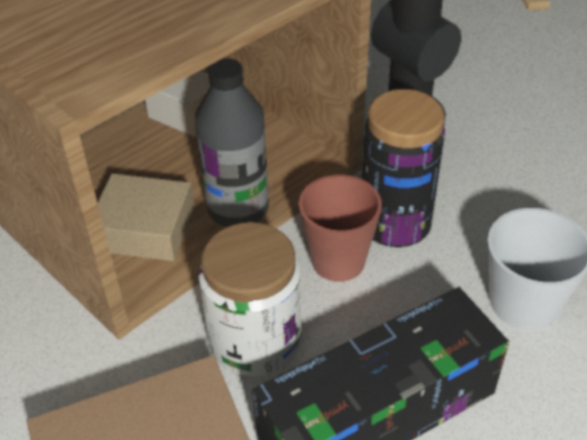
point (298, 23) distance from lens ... 32.7 inches
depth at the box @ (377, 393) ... 24.5 inches
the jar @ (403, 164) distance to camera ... 29.1 inches
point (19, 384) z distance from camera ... 28.6 inches
